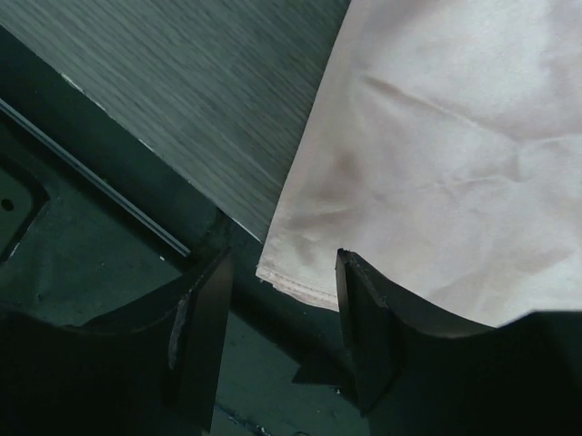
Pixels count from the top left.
(1) how far is the cloth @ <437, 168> away from the gripper tips
(Unit: cm) Answer in JSON.
Solution: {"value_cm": 8.1}
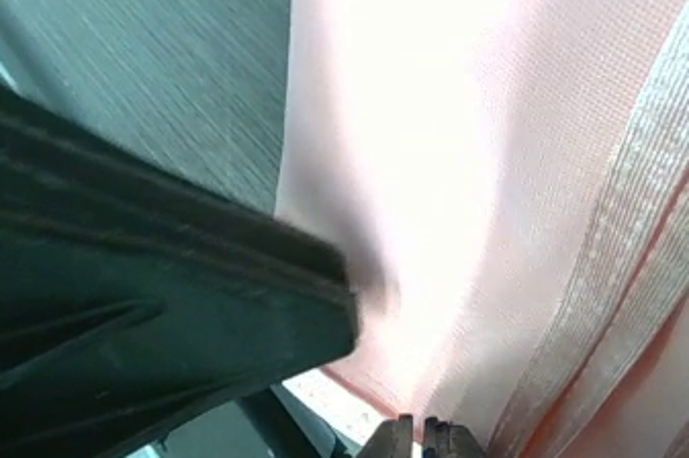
(2) how far is the cloth @ <687, 158> away from the gripper tips
(Unit: cm) Answer in JSON.
Solution: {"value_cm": 7.9}
